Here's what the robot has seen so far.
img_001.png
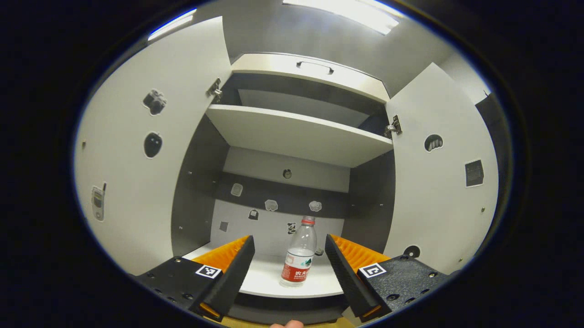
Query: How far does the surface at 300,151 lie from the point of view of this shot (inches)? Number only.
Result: 17.6
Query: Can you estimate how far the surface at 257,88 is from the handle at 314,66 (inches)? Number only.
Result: 7.8
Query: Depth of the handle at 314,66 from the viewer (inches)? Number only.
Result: 13.7
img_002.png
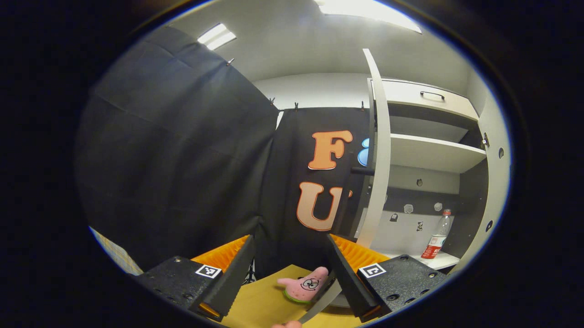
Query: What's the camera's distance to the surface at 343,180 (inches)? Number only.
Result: 30.5
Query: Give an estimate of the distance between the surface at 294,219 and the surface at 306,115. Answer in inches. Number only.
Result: 30.7
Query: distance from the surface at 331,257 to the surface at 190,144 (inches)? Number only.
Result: 26.8
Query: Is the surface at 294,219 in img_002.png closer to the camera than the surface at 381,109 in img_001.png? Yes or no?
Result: No.
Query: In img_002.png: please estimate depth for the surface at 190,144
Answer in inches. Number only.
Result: 20.9
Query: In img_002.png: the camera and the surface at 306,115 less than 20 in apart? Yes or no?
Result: No.
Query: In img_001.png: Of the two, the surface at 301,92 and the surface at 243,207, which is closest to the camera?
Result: surface at 301,92
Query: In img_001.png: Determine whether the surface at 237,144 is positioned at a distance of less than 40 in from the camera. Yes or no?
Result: Yes.
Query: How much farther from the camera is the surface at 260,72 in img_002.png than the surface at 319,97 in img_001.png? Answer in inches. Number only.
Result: 64.0
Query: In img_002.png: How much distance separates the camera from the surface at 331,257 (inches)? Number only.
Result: 4.3
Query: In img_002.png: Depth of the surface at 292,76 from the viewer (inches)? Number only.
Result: 75.1
